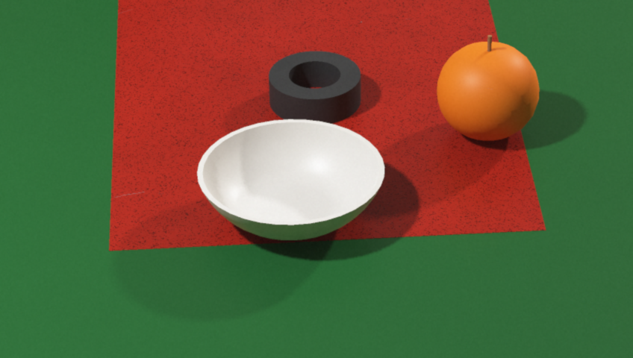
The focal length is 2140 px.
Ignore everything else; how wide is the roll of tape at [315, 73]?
0.06 m
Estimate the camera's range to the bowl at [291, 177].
1.25 m
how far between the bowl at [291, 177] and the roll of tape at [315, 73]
0.11 m
